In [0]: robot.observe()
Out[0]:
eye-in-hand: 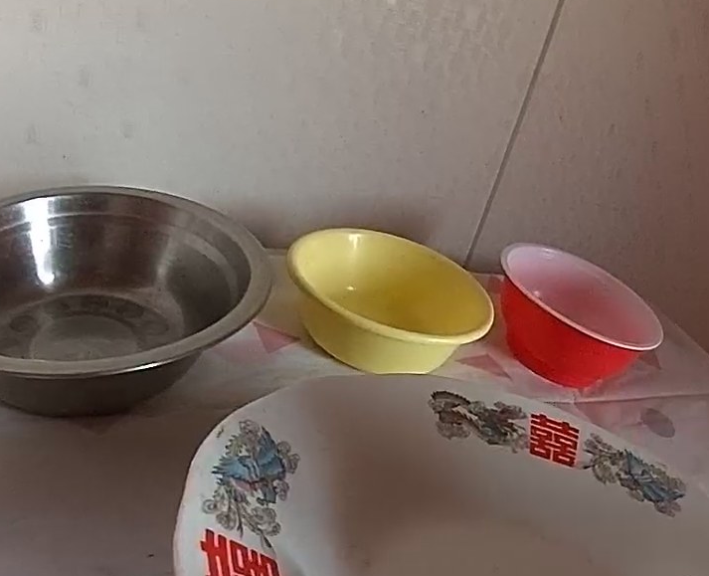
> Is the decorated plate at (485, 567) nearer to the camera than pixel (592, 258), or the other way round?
From the camera's viewpoint, the closer of pixel (592, 258) and the decorated plate at (485, 567) is the decorated plate at (485, 567).
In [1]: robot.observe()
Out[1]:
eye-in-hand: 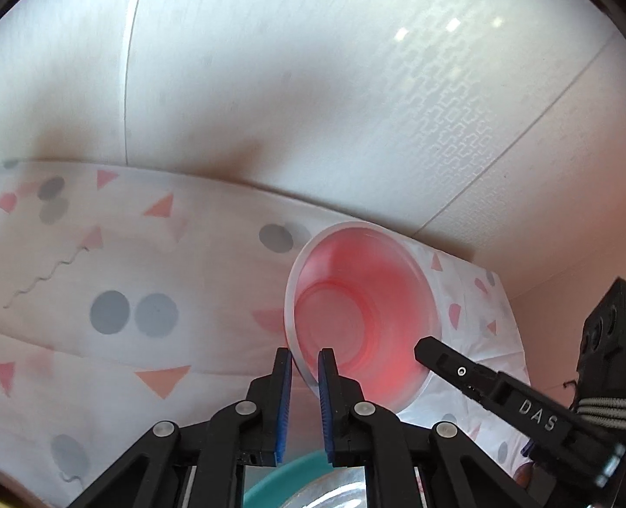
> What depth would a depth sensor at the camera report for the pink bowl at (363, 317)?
The estimated depth of the pink bowl at (363, 317) from the camera is 20.1 cm.
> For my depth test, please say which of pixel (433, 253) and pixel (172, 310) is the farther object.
Of the pair pixel (433, 253) and pixel (172, 310), the one farther out is pixel (433, 253).
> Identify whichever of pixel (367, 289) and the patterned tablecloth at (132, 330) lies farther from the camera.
Given pixel (367, 289) and the patterned tablecloth at (132, 330), the farther one from the lens is pixel (367, 289).
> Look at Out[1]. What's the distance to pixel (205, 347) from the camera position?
Pixel (205, 347) has a depth from the camera of 15.6 cm.
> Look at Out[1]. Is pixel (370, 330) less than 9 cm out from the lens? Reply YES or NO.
NO
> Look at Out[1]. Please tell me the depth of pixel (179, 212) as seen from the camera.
Pixel (179, 212) is at a depth of 20.3 cm.
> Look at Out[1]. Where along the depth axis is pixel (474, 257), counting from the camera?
The depth of pixel (474, 257) is 46.9 cm.
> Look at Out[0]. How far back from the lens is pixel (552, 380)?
The camera is separated from pixel (552, 380) by 37.1 cm.
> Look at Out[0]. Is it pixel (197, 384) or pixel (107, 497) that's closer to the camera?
Checking pixel (197, 384) against pixel (107, 497), the one with less depth is pixel (107, 497).
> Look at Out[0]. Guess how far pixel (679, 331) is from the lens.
The camera sees pixel (679, 331) at a depth of 51.5 cm.
